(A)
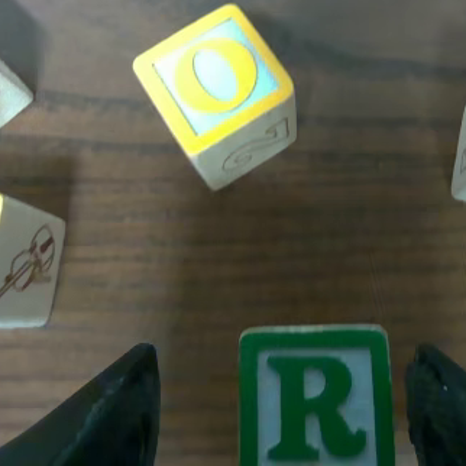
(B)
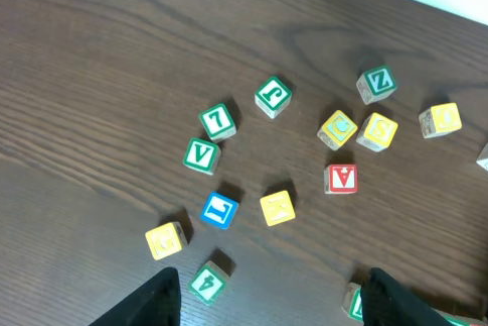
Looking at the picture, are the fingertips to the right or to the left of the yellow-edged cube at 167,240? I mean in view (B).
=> right
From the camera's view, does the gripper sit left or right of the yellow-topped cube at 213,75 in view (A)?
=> right
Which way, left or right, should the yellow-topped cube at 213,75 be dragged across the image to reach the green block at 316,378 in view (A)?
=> right
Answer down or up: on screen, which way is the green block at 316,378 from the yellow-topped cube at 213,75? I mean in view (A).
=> down
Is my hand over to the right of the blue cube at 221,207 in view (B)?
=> yes
